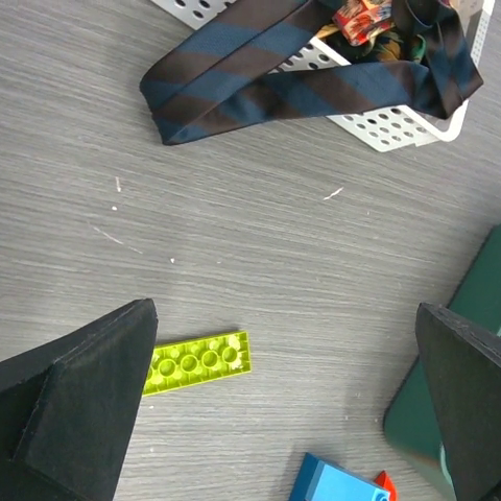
Question: If the camera pans right, does the white basket at x=395, y=127 leave the frame later or earlier than whatever is at the centre right now?
Answer: Later

Question: After a vertical flip of this frame, where would the white basket at x=395, y=127 appear: right or left?
Answer: Right

